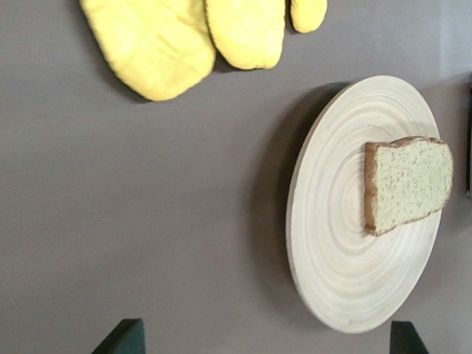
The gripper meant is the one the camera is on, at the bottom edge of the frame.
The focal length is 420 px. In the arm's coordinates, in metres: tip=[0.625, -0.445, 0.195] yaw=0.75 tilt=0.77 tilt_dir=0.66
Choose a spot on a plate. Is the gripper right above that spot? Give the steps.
Plate: pixel (344, 247)
Where the gripper would land: (92, 246)
Error right in the image ≈ 0.277 m
Error up in the image ≈ -0.062 m
Image right, in the arm's axes = (cos(yaw), sin(yaw)) = (cos(0.75), sin(0.75)) = (0.732, 0.682)
Image up, in the arm's axes = (-sin(yaw), cos(yaw)) = (-0.682, 0.732)
Move = error right * image right + error up * image up = 0.277 * (0.732, 0.682) + (-0.062) * (-0.682, 0.732) = (0.245, 0.144) m
Target = tip + move = (0.625, -0.445) + (0.245, 0.144) = (0.870, -0.301) m
Length of the move = sqrt(0.245^2 + 0.144^2) = 0.284 m
Lined up (within 0.02 m)? 0.284 >= 0.02, so no
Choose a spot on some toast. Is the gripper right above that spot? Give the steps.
Toast: pixel (408, 182)
Where the gripper would land: (92, 246)
Error right in the image ≈ 0.370 m
Error up in the image ≈ 0.008 m
Image right, in the arm's axes = (cos(yaw), sin(yaw)) = (cos(0.75), sin(0.75)) = (0.732, 0.682)
Image up, in the arm's axes = (-sin(yaw), cos(yaw)) = (-0.682, 0.732)
Move = error right * image right + error up * image up = 0.370 * (0.732, 0.682) + 0.008 * (-0.682, 0.732) = (0.265, 0.258) m
Target = tip + move = (0.625, -0.445) + (0.265, 0.258) = (0.890, -0.187) m
Length of the move = sqrt(0.265^2 + 0.258^2) = 0.370 m
Lined up (within 0.02 m)? 0.370 >= 0.02, so no
